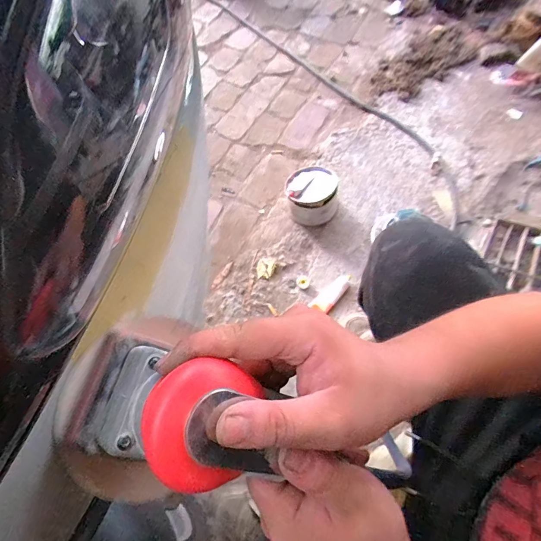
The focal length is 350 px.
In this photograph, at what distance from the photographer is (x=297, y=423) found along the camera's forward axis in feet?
0.586

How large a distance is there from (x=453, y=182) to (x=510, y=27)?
2.511 ft

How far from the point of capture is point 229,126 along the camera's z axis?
1266mm

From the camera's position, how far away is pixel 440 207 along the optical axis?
107.6cm

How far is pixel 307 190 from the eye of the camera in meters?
1.052

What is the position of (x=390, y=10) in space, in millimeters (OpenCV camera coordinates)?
(525, -1142, 1518)

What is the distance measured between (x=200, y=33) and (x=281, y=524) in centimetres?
180.8

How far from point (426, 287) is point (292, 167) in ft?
2.747

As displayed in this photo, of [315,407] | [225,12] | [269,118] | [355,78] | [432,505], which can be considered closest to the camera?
[315,407]

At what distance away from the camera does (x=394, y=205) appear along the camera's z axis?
3.594 feet

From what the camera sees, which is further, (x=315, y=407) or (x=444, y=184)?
(x=444, y=184)

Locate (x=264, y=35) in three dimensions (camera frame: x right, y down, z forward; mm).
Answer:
(-25, -1028, 1515)

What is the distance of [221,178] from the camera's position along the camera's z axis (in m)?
1.174

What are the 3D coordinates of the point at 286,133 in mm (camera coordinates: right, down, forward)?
(57, -496, 1252)

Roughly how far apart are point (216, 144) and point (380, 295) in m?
0.970

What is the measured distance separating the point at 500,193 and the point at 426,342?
108.0cm

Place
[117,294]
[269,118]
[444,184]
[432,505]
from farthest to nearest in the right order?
[269,118], [444,184], [432,505], [117,294]

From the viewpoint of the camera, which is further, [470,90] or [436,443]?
[470,90]

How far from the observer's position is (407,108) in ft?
4.139

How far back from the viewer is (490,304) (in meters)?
0.323

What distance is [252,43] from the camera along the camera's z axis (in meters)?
1.488

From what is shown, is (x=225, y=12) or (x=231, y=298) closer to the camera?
(x=231, y=298)

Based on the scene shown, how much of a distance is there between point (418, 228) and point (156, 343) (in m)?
0.372
